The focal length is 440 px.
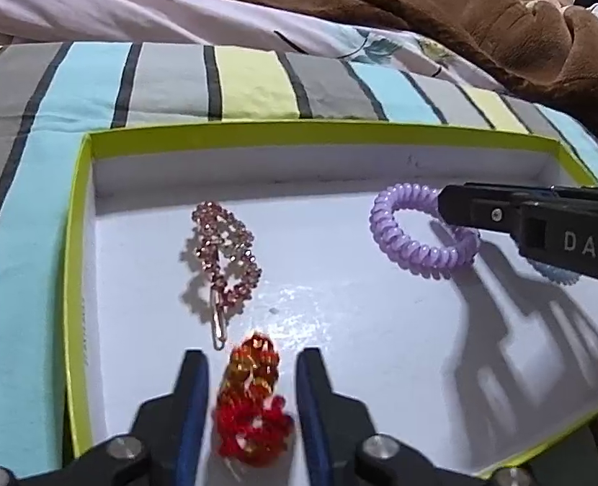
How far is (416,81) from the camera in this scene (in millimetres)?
325

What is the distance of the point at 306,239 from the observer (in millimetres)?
184

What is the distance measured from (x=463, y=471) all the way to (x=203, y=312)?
0.108m

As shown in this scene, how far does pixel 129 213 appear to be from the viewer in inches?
6.75

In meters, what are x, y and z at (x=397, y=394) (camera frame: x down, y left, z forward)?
(0.052, -0.035, 0.146)

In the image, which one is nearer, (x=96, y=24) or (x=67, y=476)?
(x=67, y=476)

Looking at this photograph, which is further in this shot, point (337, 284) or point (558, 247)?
point (337, 284)

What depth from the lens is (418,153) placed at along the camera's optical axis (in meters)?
0.221

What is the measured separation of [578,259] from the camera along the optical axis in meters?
0.109

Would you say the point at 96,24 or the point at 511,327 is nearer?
the point at 511,327

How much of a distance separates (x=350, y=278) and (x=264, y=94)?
0.131 m

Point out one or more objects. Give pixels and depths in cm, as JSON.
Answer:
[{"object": "red-gold ornament", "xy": [253, 406], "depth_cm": 12.0}]

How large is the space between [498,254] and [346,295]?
92mm

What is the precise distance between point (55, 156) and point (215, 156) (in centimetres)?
8.0

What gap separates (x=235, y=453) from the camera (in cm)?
11.0

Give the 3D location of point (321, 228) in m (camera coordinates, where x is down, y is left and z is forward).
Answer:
(-0.006, -0.010, 0.190)

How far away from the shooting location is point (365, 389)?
0.474 feet

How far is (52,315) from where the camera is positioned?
135 millimetres
